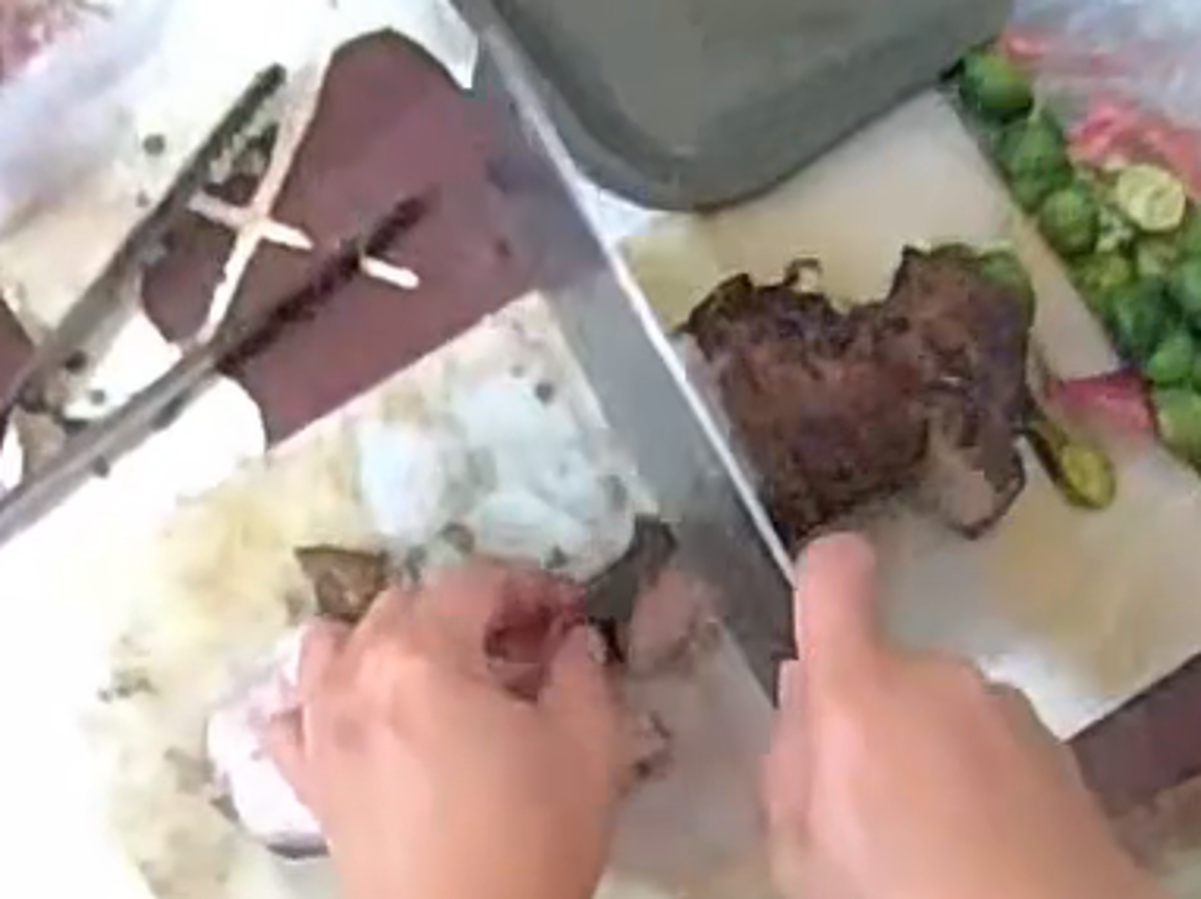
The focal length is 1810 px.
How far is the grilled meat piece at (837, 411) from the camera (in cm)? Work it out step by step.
Opposite edges: (679, 331), (1033, 331)
Actual size ≈ 10.2 cm
Apparent size = 1033 - 679 = 354 px
Depth = focal length × actual size / apparent size = 1810 × 10.2 / 354 = 52.2 cm
